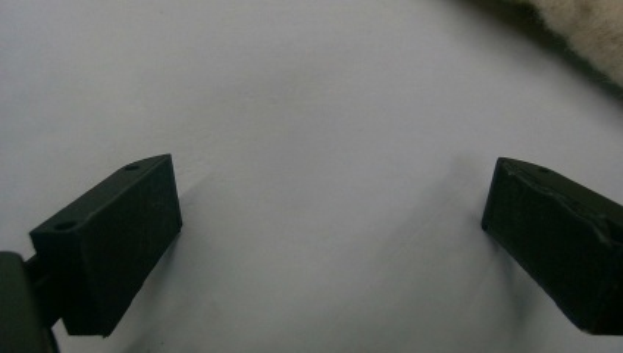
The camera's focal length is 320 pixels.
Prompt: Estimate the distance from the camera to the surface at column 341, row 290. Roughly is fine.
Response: 90 millimeters.

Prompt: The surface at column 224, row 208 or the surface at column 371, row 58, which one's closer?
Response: The surface at column 224, row 208.

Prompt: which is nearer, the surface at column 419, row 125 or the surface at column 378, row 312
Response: The surface at column 378, row 312.

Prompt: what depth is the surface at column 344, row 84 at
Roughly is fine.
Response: 121 millimeters.

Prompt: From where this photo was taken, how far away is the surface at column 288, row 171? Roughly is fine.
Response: 105 millimeters.

